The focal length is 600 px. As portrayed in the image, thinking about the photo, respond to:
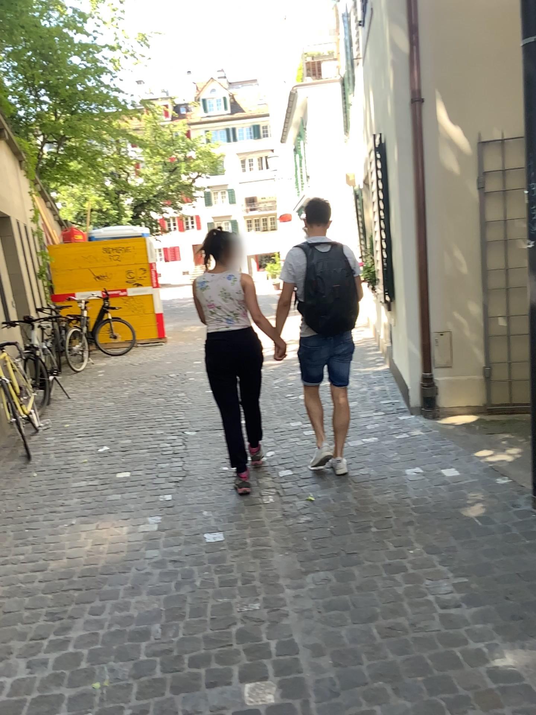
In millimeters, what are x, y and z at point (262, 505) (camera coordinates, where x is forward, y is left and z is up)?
(3570, 40, -896)

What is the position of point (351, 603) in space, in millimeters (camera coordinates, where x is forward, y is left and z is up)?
(2477, -342, -1026)

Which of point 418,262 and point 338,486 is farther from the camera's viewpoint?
point 418,262

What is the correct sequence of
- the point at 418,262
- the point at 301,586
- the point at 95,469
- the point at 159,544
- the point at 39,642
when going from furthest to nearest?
the point at 418,262 → the point at 95,469 → the point at 159,544 → the point at 301,586 → the point at 39,642

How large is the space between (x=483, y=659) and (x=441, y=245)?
3.32 metres

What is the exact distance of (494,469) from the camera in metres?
3.73

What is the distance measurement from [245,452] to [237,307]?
976 mm

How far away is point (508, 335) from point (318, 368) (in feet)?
6.15

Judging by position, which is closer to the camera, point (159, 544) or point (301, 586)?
point (301, 586)

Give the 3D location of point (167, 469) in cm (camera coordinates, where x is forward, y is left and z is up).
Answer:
(432, 73, -82)

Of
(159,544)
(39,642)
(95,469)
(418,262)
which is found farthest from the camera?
(418,262)

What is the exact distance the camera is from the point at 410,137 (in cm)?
460

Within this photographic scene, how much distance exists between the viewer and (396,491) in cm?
356

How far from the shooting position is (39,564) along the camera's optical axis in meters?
2.98

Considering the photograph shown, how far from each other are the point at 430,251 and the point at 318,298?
1631mm

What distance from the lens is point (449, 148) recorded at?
180 inches

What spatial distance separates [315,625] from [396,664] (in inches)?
14.6

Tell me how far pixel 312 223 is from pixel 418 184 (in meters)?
1.47

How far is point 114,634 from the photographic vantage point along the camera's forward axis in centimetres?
238

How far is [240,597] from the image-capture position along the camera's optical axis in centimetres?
258

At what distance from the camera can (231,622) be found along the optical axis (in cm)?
240

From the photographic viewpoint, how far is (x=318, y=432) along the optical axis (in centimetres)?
399
